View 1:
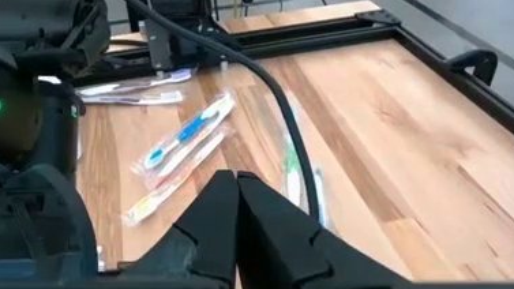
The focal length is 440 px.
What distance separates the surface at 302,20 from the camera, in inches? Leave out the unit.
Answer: 34.4
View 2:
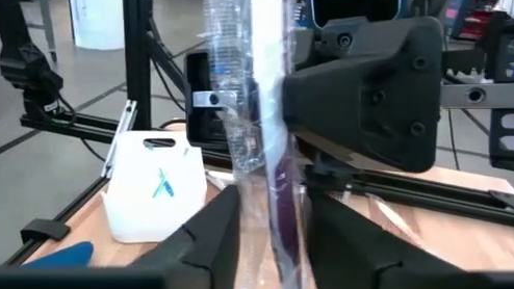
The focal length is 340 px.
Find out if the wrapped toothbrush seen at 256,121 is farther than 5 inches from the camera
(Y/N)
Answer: N
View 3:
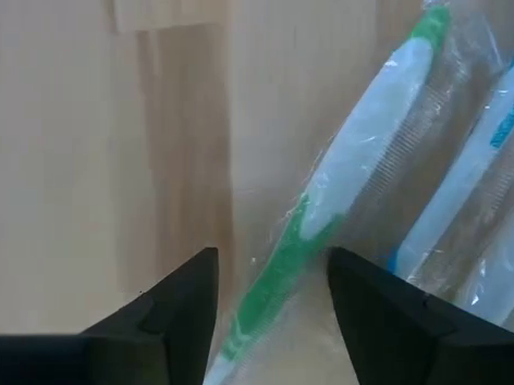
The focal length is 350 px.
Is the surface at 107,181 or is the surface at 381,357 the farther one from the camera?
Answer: surface at 107,181
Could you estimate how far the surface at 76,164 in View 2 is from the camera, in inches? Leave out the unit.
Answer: 81.0
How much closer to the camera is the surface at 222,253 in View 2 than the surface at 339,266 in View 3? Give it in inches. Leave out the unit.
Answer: 1.0
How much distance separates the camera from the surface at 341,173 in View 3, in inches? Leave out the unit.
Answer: 3.9
